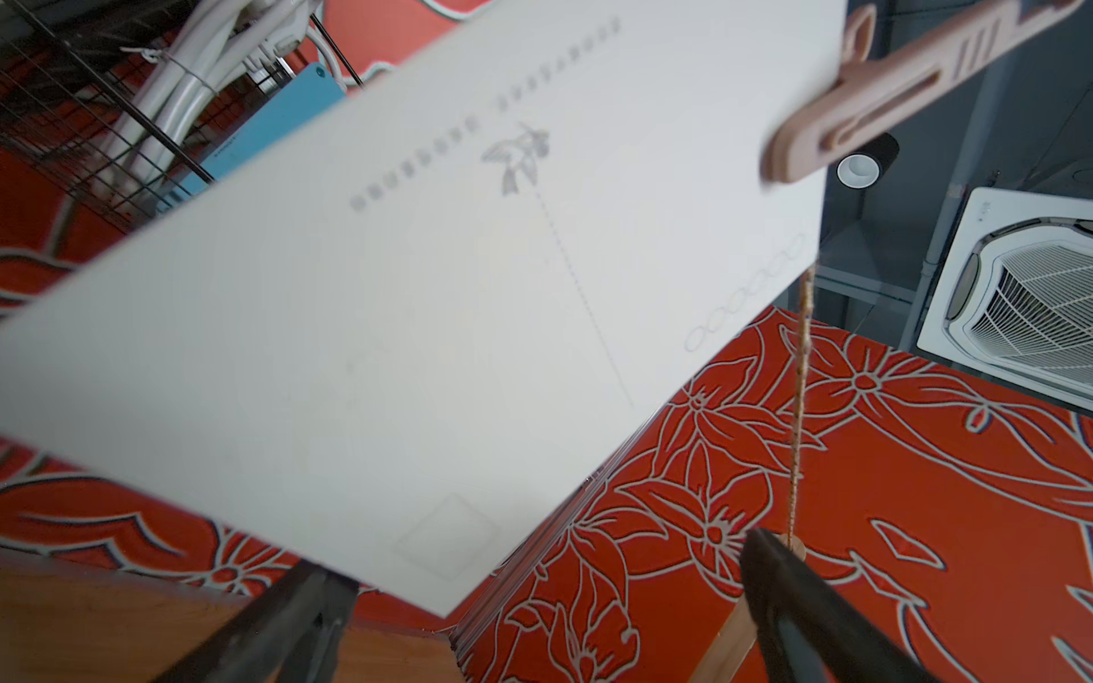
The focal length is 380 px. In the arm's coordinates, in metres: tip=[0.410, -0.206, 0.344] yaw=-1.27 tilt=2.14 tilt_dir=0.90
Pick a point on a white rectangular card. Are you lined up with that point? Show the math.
White rectangular card: at (366, 354)
Where the gripper would land if it went straight down: (553, 547)
Error right in the picture: about -0.044 m
Error up in the picture: about -0.048 m (as if seen from straight overhead; perspective puts the point's pixel above the landing spot)
Picture right, in the arm's axes = (cos(yaw), sin(yaw)) = (cos(-1.27), sin(-1.27)) = (0.296, -0.955)
Picture up, in the arm's axes = (-sin(yaw), cos(yaw)) = (0.955, 0.296)
Move = error right * picture right + error up * picture up = -0.044 * (0.296, -0.955) + (-0.048) * (0.955, 0.296) = (-0.059, 0.028) m
Target = tip + move = (0.410, -0.206) + (-0.059, 0.028) = (0.351, -0.178) m
Length of the move = sqrt((-0.059)^2 + 0.028^2) = 0.065 m
Lined up (within 0.02 m)? 0.065 >= 0.02, so no
